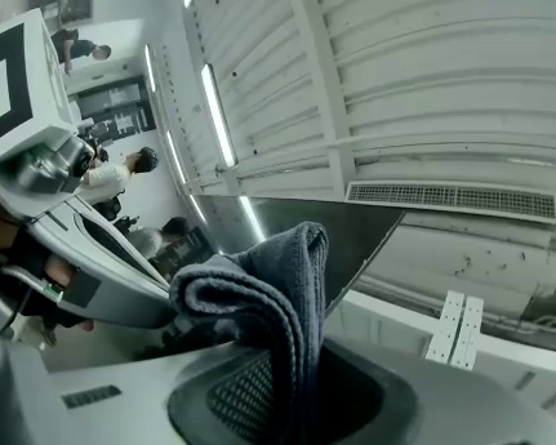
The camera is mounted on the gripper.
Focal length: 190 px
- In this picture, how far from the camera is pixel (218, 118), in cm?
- 199.9 cm
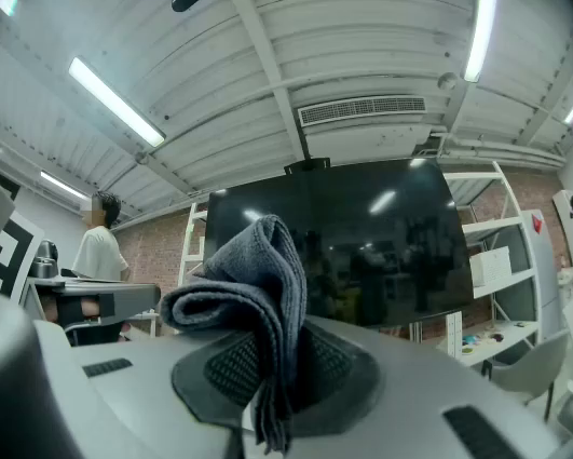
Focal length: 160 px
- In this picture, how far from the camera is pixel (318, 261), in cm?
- 62.0 cm
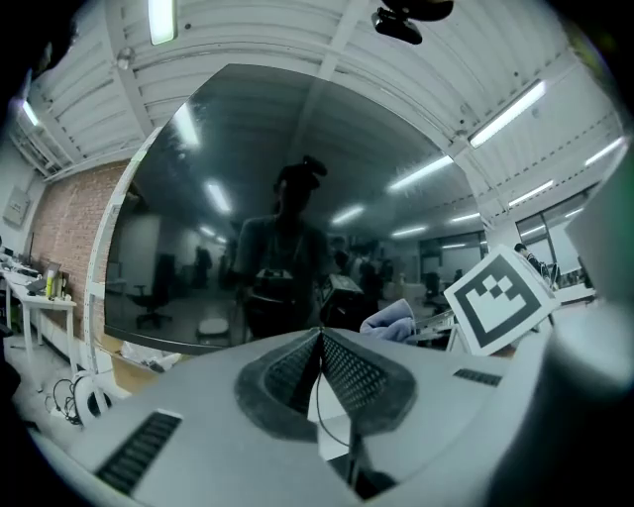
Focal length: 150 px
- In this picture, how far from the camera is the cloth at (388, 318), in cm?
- 18.6 cm
